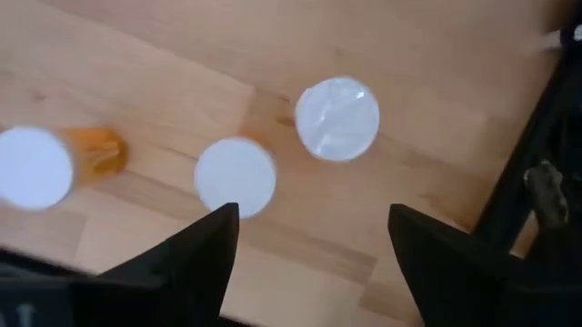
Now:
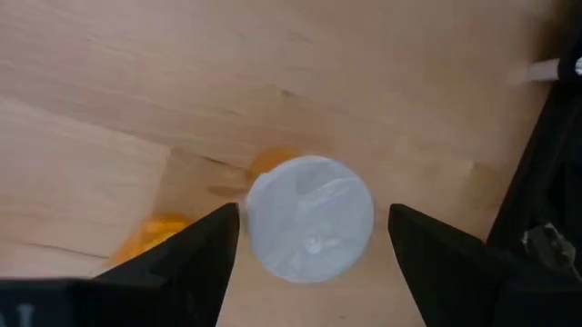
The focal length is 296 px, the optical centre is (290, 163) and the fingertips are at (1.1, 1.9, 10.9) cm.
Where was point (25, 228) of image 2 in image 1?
[153, 133]
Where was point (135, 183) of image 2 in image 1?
[228, 109]
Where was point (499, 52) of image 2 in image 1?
[512, 25]
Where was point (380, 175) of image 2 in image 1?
[406, 119]
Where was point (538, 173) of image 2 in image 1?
[542, 123]
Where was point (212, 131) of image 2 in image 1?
[283, 76]
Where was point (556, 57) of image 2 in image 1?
[560, 27]
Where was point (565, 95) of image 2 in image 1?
[568, 61]
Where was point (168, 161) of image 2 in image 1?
[253, 96]
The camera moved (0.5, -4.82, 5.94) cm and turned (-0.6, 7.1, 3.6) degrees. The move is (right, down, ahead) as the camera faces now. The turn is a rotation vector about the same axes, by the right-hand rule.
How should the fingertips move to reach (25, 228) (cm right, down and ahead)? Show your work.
Same point in image 1: (153, 133)
Lens distortion: small
With the camera's turn undone = (153, 133) rotated by (0.6, -7.1, -3.6) degrees = (103, 138)
Shift in y = 138 - 228 = -90 px
Pixels from centre = 138 - 163 = -25 px
Depth = (focal length * move down - pixels from centre * move ahead) / shift = (296 * (-4.82) - (-25) * 5.94) / (-90) = (-1426.72 - (-148.5)) / (-90) = -1278.22 / (-90) = 14.2 cm
Right of the camera: about -12.9 cm
Down from the camera: about 3.2 cm
From the fingertips = (right, down, depth) - fingertips = (-12.9, 3.2, 14.2) - (1.1, 1.9, 10.9) = (-14.0, 1.3, 3.3) cm
Between the fingers? no
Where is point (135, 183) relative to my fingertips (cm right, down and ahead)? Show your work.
Same point in image 1: (228, 109)
Lens distortion: small
With the camera's turn undone = (228, 109) rotated by (0.6, -7.1, -3.6) degrees = (185, 109)
Shift in y = 109 - 183 = -74 px
Pixels from centre = 109 - 163 = -54 px
Depth = (focal length * move down - pixels from centre * move ahead) / shift = (296 * (-4.82) - (-54) * 5.94) / (-74) = (-1426.72 - (-320.76)) / (-74) = -1105.96 / (-74) = 14.9 cm
Right of the camera = (x - centre x) * depth / focal length = (135 - 290) * 14.9 / 296 = -7.8 cm
Down from the camera = (y - centre y) * depth / focal length = (183 - 163) * 14.9 / 296 = 1.0 cm
From the fingertips = (right, down, depth) - fingertips = (-7.8, 1.0, 14.9) - (1.1, 1.9, 10.9) = (-8.9, -0.9, 4.0) cm
Between the fingers? no
